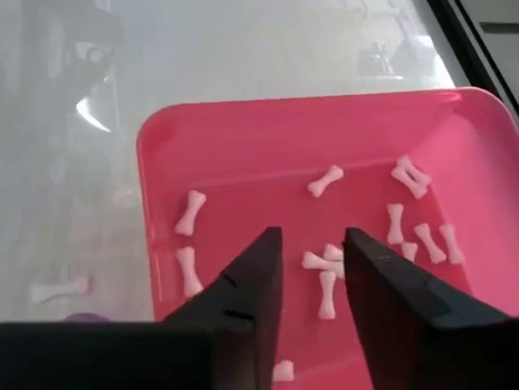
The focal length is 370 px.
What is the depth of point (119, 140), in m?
0.209
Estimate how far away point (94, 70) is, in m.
0.224
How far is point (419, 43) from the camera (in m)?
0.300
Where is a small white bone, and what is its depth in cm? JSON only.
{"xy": [421, 229], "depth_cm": 21.9}
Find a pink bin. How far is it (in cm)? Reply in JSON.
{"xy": [242, 151], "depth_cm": 18.9}
